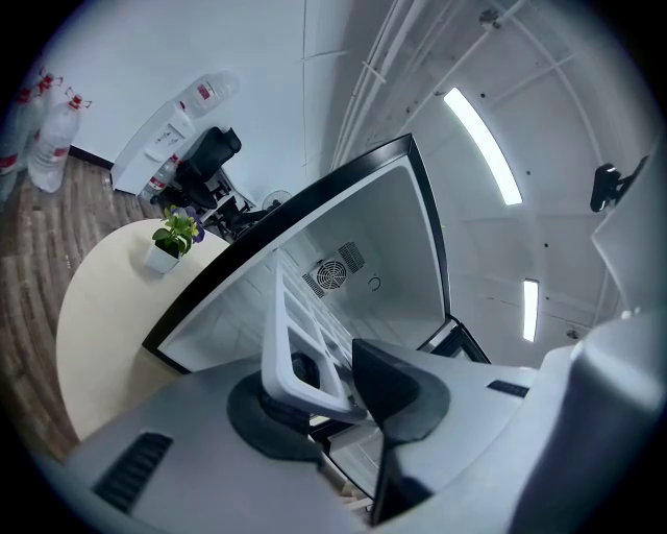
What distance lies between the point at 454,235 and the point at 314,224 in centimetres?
388.2

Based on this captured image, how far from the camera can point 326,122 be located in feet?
7.40

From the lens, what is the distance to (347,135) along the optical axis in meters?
2.35

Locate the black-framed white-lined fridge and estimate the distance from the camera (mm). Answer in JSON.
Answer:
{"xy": [390, 250], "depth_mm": 357}

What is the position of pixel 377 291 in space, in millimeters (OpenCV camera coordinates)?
(141, 80, 490)

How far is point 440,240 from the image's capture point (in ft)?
0.71

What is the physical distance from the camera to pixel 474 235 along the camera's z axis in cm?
249.8

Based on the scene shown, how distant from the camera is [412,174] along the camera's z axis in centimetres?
16.5

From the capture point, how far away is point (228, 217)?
6.517ft

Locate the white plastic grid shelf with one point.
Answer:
[283,339]

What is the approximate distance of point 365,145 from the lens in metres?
2.96

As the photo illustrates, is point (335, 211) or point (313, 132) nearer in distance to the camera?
point (335, 211)

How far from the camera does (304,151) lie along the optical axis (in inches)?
107.60

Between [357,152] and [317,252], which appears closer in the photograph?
[317,252]

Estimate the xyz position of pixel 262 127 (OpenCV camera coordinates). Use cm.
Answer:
(-95.5, -185.9, 158.9)

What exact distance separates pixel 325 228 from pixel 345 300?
0.22 m

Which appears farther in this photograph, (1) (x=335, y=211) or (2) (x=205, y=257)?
(2) (x=205, y=257)

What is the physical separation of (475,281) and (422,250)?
4.44 m

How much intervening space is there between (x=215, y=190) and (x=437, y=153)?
3518 mm
